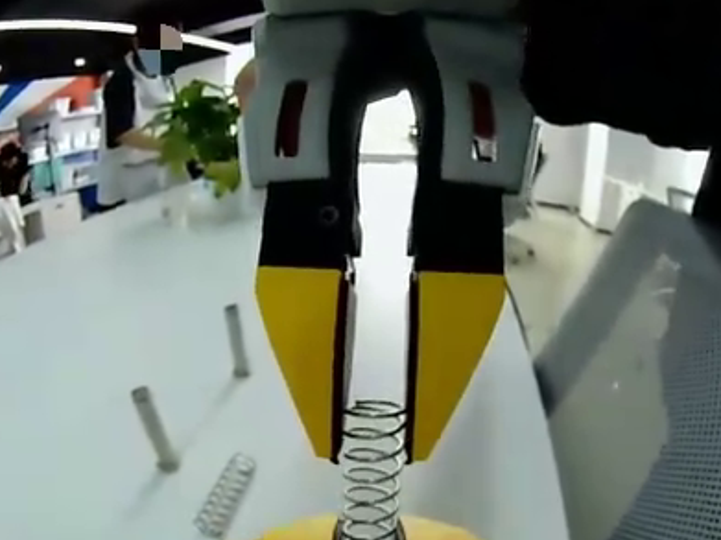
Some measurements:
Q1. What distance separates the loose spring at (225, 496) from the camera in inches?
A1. Maybe 7.1 in.

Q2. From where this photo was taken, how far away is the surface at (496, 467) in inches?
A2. Estimated at 8.0 in.

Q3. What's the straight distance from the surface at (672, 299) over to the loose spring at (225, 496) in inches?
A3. Around 11.9 in.

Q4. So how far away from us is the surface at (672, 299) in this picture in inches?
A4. Looks like 7.8 in.

